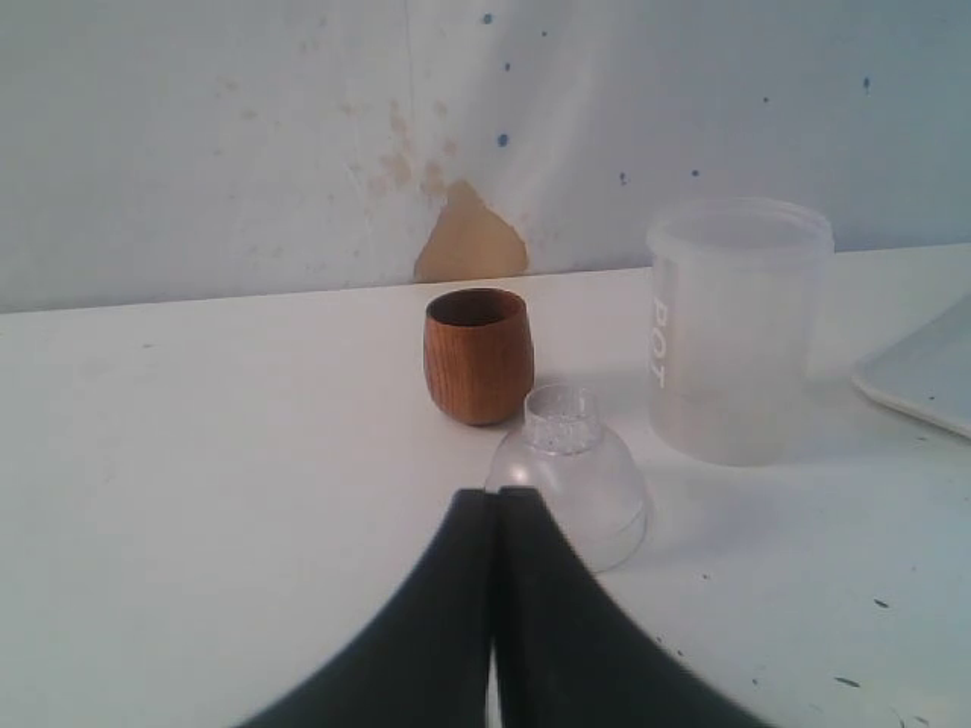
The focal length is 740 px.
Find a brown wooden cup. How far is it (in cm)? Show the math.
Location: (487, 360)
Opposite edges: (424, 356), (533, 356)
Size in the image = 533 - 424 = 109 px
Real size ≈ 7.2 cm
Distance = focal length * real size / size in the image = 740 * 7.2 / 109 = 48.9 cm
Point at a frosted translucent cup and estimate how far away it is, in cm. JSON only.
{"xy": [739, 264], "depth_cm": 38.9}
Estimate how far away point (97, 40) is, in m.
0.58
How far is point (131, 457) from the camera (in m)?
0.48
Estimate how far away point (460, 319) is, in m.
0.51
